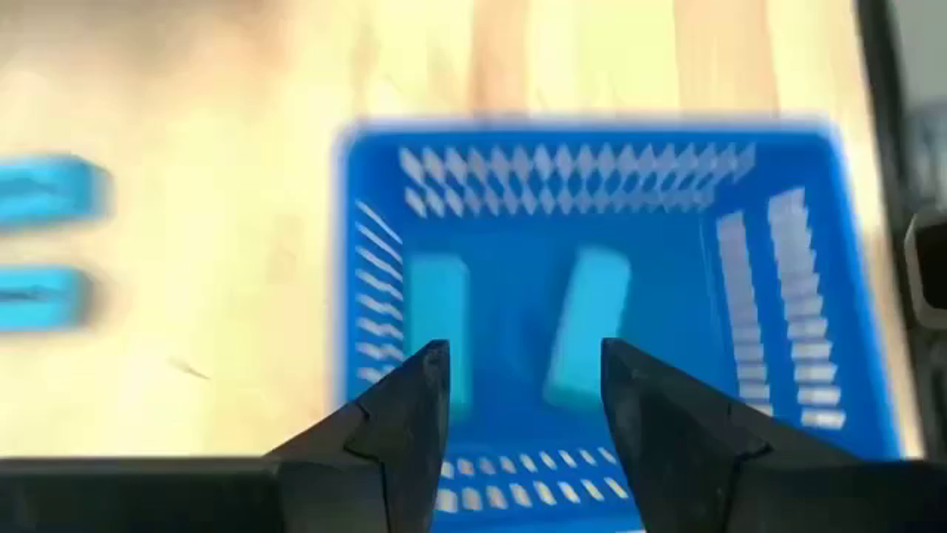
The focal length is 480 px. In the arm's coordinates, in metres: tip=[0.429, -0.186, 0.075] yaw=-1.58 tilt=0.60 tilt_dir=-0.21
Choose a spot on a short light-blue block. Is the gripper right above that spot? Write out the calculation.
Short light-blue block: at (40, 289)
Where the gripper would land: (480, 367)
Gap right in the picture ≈ -0.154 m
Gap up in the picture ≈ 0.026 m
Picture right, in the arm's axes = (cos(yaw), sin(yaw)) = (cos(-1.58), sin(-1.58)) = (-0.009, -1.000)
Picture up, in the arm's axes = (-sin(yaw), cos(yaw)) = (1.000, -0.009)
Move = gap right · picture right + gap up · picture up = -0.154 · (-0.009, -1.000) + 0.026 · (1.000, -0.009) = (0.027, 0.154) m
Target = tip + move = (0.429, -0.186) + (0.027, 0.154) = (0.456, -0.032) m
Length of the move = √(0.027² + 0.154²) = 0.156 m
Lined up (within 0.02 m)? 0.156 ≥ 0.02, so no
